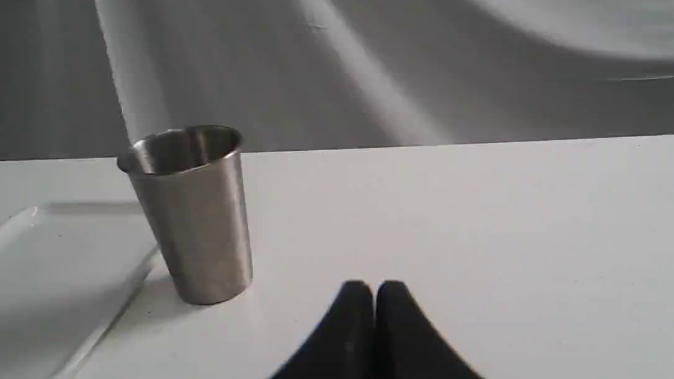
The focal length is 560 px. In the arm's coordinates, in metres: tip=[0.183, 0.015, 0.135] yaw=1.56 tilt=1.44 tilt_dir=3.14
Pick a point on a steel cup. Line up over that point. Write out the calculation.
Steel cup: pixel (193, 212)
Where the gripper would land: below the image
Offset right in the image ≈ -0.132 m
Offset up in the image ≈ 0.251 m
Image right, in the arm's axes = (cos(yaw), sin(yaw)) = (cos(1.56), sin(1.56)) = (0.011, 1.000)
Image up, in the arm's axes = (-sin(yaw), cos(yaw)) = (-1.000, 0.011)
Move = offset right * image right + offset up * image up = -0.132 * (0.011, 1.000) + 0.251 * (-1.000, 0.011) = (-0.252, -0.129) m
New position = tip + move = (0.183, 0.015) + (-0.252, -0.129) = (-0.069, -0.114) m
Length of the move = sqrt((-0.252)^2 + (-0.129)^2) = 0.283 m
Lined up to begin with (within 0.02 m)? 0.283 >= 0.02, so no
